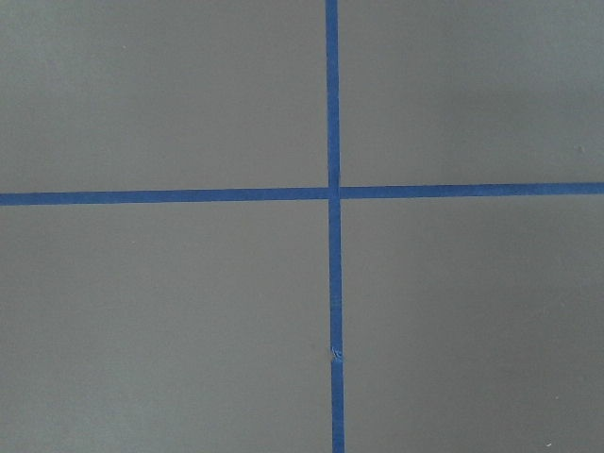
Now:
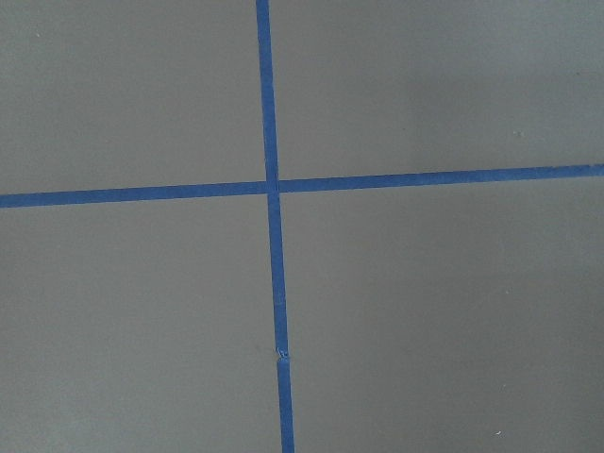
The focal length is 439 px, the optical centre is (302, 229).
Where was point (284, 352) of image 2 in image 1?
[338, 352]
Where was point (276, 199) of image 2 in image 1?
[337, 205]
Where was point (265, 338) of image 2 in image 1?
[321, 338]
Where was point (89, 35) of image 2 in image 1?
[170, 46]
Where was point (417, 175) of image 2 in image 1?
[476, 186]
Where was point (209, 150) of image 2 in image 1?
[276, 156]
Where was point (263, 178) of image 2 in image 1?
[325, 184]
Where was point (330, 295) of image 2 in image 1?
[385, 300]
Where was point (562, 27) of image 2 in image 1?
out of view
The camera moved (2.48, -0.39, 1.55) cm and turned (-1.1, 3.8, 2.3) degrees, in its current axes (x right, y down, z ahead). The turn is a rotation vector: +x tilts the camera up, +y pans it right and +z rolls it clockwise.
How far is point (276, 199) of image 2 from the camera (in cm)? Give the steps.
Same point in image 1: (337, 205)
Lens distortion: small
Corrected for the turn = (337, 205) rotated by (1.1, -3.8, -2.3) degrees = (307, 196)
Disparity in x = 307 - 276 = 31 px
Pixels from centre = 307 - 302 = 5 px
Depth = (focal length * move right - pixels from centre * move ahead) / disparity = (439 * 2.48 - 5 * 1.55) / 31 = (1088.72 - 7.75) / 31 = 1080.97 / 31 = 34.9 cm
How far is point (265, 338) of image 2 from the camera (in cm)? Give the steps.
Same point in image 1: (321, 338)
Lens distortion: small
Corrected for the turn = (321, 338) rotated by (1.1, -3.8, -2.3) degrees = (296, 329)
Disparity in x = 296 - 265 = 31 px
Pixels from centre = 296 - 302 = -6 px
Depth = (focal length * move right - pixels from centre * move ahead) / disparity = (439 * 2.48 - (-6) * 1.55) / 31 = (1088.72 - (-9.3)) / 31 = 1098.02 / 31 = 35.4 cm
